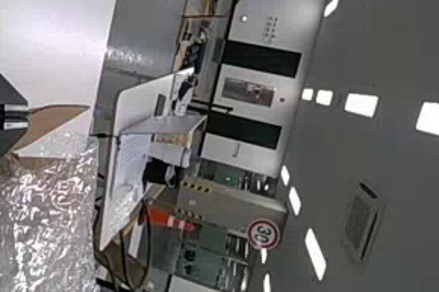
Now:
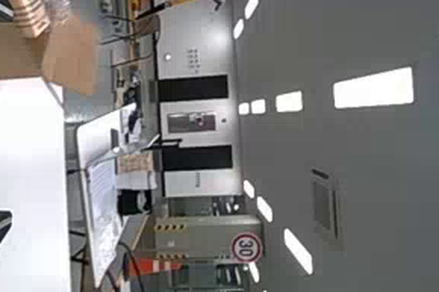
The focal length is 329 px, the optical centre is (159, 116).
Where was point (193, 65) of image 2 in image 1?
[267, 34]
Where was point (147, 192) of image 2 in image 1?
[177, 168]
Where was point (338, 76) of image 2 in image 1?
[433, 97]
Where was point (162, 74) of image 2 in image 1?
[233, 35]
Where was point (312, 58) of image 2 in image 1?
[408, 64]
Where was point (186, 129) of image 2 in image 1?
[241, 97]
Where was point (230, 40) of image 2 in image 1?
[318, 16]
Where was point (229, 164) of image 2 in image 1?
[273, 144]
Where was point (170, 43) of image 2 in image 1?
[251, 4]
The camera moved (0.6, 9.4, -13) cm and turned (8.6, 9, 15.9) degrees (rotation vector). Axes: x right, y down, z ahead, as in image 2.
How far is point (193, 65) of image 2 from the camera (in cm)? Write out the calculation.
Match in image 1: (267, 34)
Lens distortion: small
Corrected for the turn = (267, 34) rotated by (-8.6, -9, -15.9) degrees = (192, 69)
Parallax in y = 69 - 65 = 4 px, too small to triangulate
Depth ~ 906.6 cm
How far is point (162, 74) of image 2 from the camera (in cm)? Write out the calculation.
Match in image 1: (233, 35)
Lens distortion: small
Corrected for the turn = (233, 35) rotated by (-8.6, -9, -15.9) degrees = (162, 77)
Parallax in y = 77 - 74 = 3 px, too small to triangulate
Depth ~ 911.4 cm
